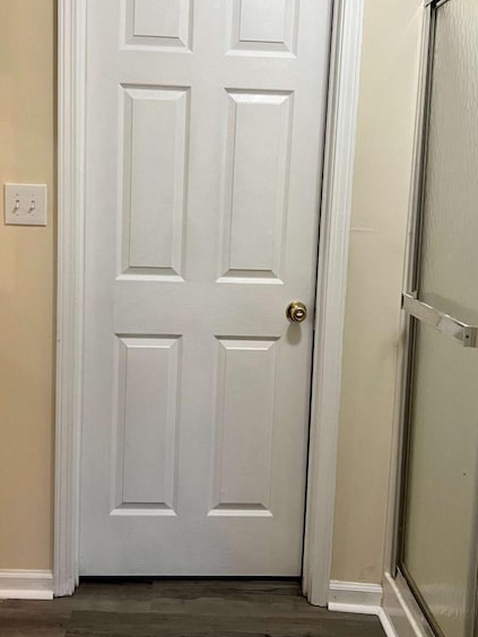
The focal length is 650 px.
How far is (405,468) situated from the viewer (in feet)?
6.89

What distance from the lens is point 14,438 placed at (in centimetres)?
204

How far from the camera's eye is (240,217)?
2.04 meters

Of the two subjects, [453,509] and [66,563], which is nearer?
[453,509]

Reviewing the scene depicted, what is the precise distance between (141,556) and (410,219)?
4.63 feet

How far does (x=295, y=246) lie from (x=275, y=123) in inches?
15.5

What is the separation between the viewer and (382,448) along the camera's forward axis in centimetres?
214

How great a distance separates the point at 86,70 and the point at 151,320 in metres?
0.80

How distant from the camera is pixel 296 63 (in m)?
1.97

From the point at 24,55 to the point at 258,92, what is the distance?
713mm

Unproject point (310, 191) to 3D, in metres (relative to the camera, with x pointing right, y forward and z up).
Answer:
(0.22, 2.05, 0.40)

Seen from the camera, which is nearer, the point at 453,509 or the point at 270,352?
the point at 453,509

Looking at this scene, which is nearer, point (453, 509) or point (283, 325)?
point (453, 509)

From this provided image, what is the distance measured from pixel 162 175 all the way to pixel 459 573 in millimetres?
1369

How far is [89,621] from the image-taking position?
79.7 inches

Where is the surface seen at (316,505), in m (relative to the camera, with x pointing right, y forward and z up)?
(0.25, 2.15, -0.60)

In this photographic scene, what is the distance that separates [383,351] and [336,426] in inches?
11.0

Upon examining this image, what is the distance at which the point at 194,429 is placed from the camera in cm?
216

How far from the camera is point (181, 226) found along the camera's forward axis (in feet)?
6.67

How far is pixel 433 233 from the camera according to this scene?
6.20ft

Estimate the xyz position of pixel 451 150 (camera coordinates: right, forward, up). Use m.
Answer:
(0.58, 1.78, 0.46)
